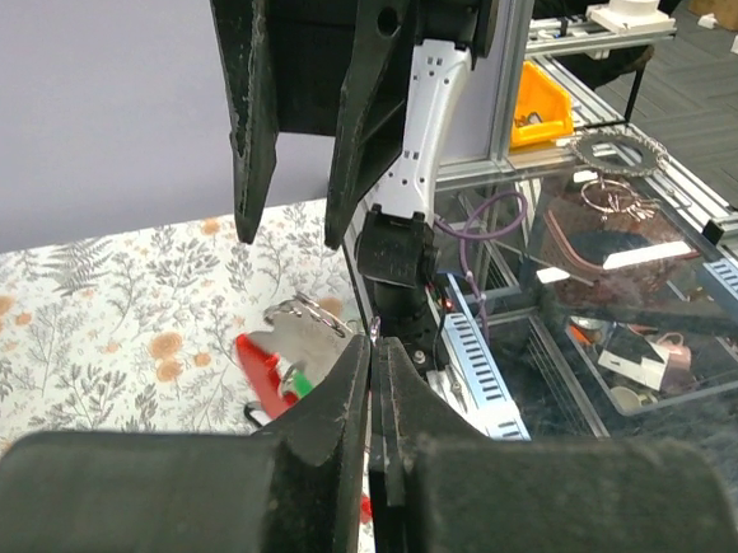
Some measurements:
Say the depth of pixel x=234, y=93. In inches, please.
6.8
Say the depth of pixel x=113, y=314. In inches, please.
25.6
Say the depth of pixel x=547, y=209. In inches, please.
30.1
Say the depth of pixel x=88, y=13. In inches, please.
24.1
Say the depth of pixel x=431, y=451. In inches, please.
1.3
